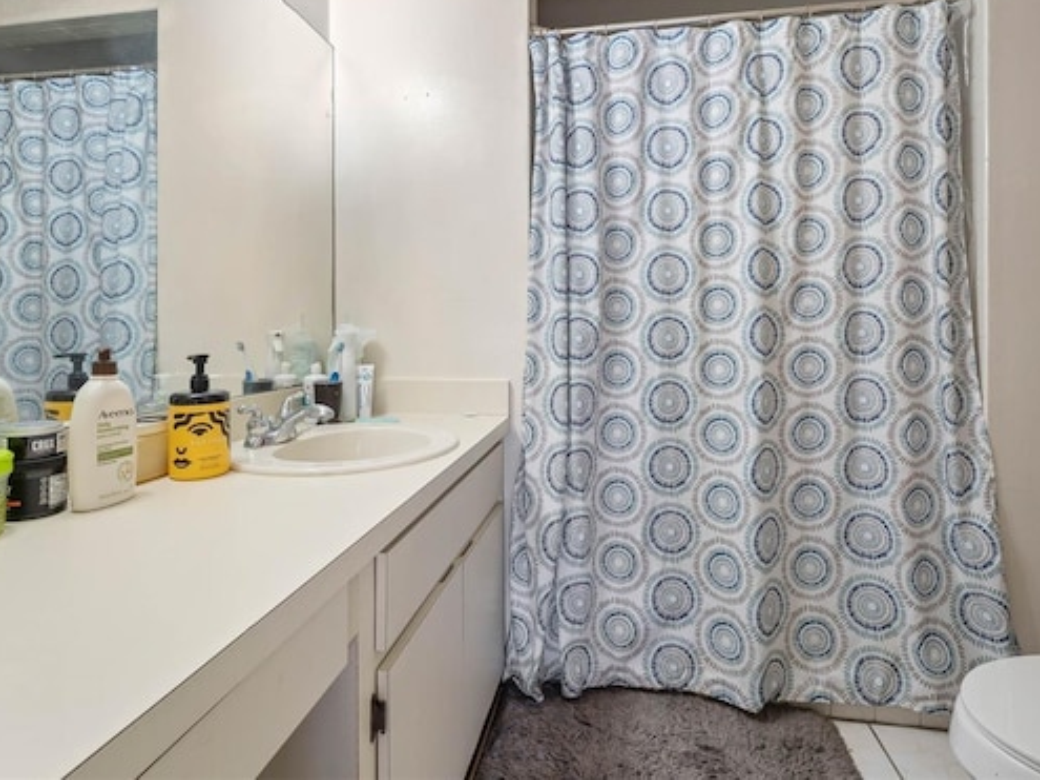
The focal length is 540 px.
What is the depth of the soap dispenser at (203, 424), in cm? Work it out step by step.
Endpoints: (198, 353), (197, 481)
Actual span ≈ 23.0 cm
Span in the image = √((198 − 197)² + (481 − 353)²) = 128 px
Distance = focal length × actual span ÷ span in the image = 540 × 23.0 ÷ 128 = 97.0 cm
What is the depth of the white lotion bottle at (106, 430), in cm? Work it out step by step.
Endpoints: (103, 347), (103, 508)
Actual span ≈ 24.2 cm
Span in the image = 508 − 347 = 161 px
Distance = focal length × actual span ÷ span in the image = 540 × 24.2 ÷ 161 = 81.2 cm
